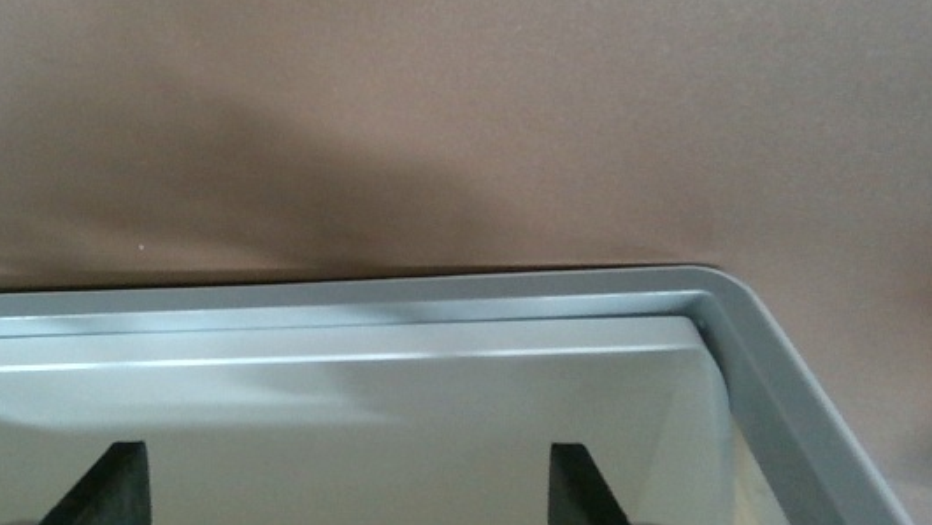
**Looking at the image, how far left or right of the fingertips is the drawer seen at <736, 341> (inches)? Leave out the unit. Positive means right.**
4.0

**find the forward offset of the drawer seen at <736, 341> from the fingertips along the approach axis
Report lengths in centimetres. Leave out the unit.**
1.6

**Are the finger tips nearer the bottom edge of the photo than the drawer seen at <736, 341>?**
yes

